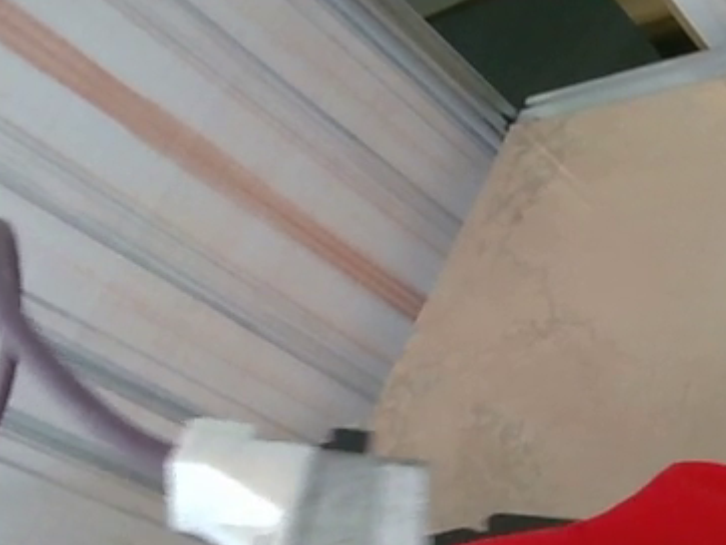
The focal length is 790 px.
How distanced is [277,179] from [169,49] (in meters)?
0.158

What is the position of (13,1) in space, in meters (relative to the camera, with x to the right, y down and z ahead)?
(-0.294, -0.229, 0.722)

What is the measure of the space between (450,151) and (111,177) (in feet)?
1.259

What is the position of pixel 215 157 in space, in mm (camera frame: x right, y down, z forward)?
(-143, -112, 808)

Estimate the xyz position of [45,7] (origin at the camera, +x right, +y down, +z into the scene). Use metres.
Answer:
(-0.273, -0.229, 0.735)

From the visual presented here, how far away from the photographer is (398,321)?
0.911m

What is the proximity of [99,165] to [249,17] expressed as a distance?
0.213m

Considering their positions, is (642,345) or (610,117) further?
(610,117)

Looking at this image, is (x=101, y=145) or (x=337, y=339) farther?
(x=337, y=339)

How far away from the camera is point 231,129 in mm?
816

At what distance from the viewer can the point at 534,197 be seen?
2.615 ft

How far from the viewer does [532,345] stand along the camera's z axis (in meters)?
0.673

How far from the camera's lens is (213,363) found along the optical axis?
0.805 meters

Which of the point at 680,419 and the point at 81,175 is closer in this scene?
the point at 680,419

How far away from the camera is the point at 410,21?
884 millimetres

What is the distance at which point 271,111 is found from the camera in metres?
0.836

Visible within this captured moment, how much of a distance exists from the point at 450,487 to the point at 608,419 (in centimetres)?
16.2

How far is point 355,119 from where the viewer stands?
883 millimetres

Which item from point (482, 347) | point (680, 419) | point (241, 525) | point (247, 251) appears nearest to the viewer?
point (241, 525)

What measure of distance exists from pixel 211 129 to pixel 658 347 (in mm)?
480

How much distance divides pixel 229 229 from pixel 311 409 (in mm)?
211

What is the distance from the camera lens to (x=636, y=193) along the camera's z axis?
0.675 meters

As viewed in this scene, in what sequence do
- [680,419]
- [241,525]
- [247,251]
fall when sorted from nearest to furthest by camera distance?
[241,525]
[680,419]
[247,251]
